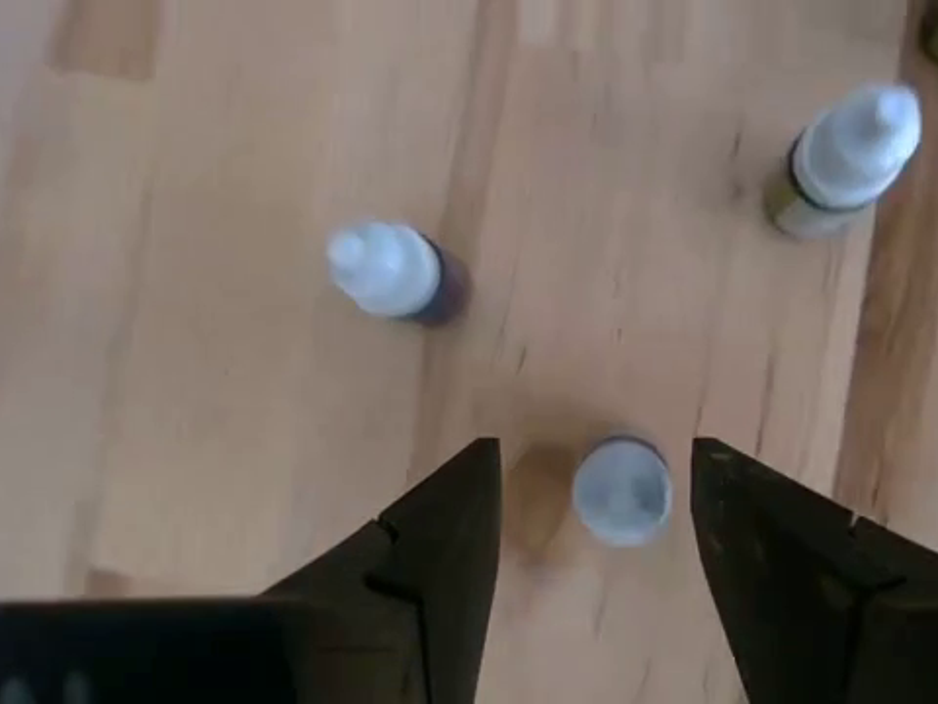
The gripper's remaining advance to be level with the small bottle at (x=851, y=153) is 1.2 cm.
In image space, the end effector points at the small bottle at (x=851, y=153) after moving up.
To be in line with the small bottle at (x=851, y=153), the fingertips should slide 4.0 cm right.
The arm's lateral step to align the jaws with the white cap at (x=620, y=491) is 0.2 cm right.
